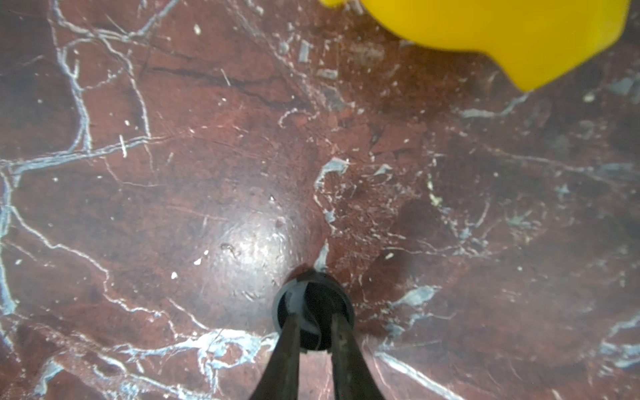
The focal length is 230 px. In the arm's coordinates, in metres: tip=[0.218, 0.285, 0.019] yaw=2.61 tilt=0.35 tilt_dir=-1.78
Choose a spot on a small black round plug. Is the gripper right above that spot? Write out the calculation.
Small black round plug: pixel (317, 290)
Going straight down, the gripper lands at: (317, 316)
Offset right in the picture ~ 0.001 m
Offset up in the picture ~ 0.011 m
Picture right, in the arm's axes = (cos(yaw), sin(yaw)) = (cos(2.61), sin(2.61)) = (-0.862, 0.507)
Picture up, in the arm's axes = (-sin(yaw), cos(yaw)) = (-0.507, -0.862)
Move = offset right * picture right + offset up * picture up = 0.001 * (-0.862, 0.507) + 0.011 * (-0.507, -0.862) = (-0.006, -0.009) m
Target = tip + move = (0.218, 0.285) + (-0.006, -0.009) = (0.212, 0.276) m
Length of the move = sqrt((-0.006)**2 + (-0.009)**2) = 0.011 m
Lined up (within 0.02 m)? 0.011 < 0.02, so yes
